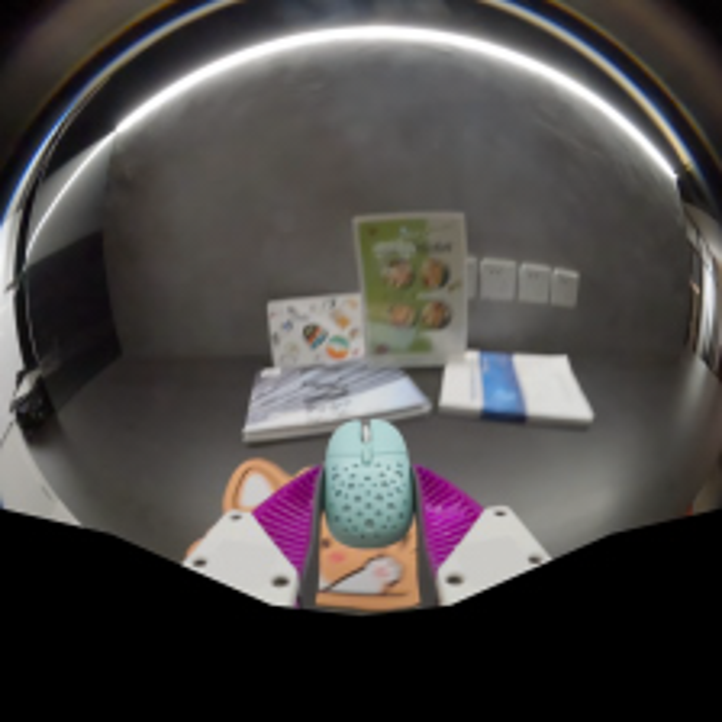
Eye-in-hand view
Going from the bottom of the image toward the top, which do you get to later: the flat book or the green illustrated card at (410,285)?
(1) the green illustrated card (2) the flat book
1
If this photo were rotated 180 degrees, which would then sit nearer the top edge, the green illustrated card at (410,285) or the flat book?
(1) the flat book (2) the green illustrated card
1
